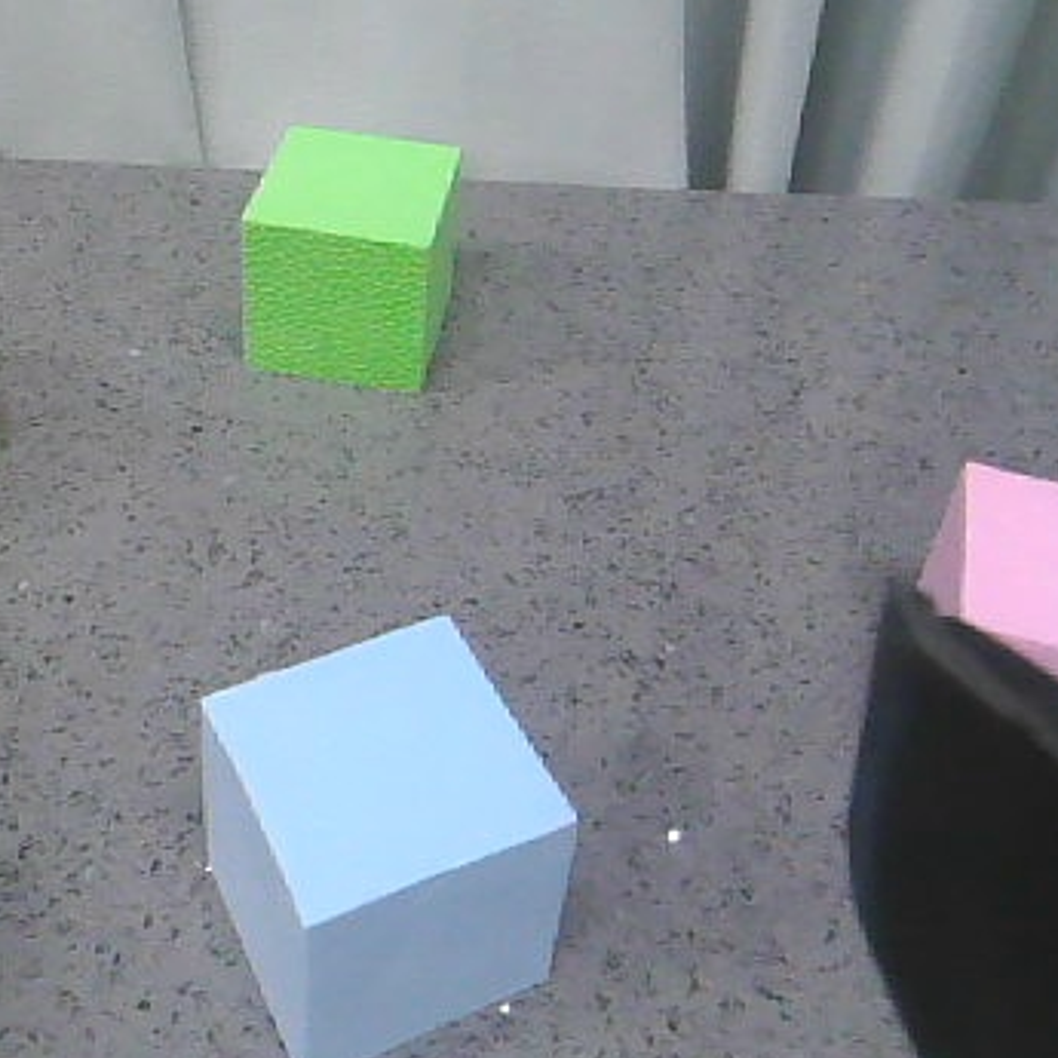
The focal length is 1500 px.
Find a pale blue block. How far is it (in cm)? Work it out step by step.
Pixel: (387, 820)
Edges: (319, 661), (464, 1013)
Size in pixels = √((464 − 319)² + (1013 − 661)²) = 381 px
Physical size ≈ 8.2 cm
Depth = focal length × physical size / size in pixels = 1500 × 8.2 / 381 = 32.3 cm
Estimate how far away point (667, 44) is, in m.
0.57
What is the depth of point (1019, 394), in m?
0.51
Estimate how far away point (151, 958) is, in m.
0.34
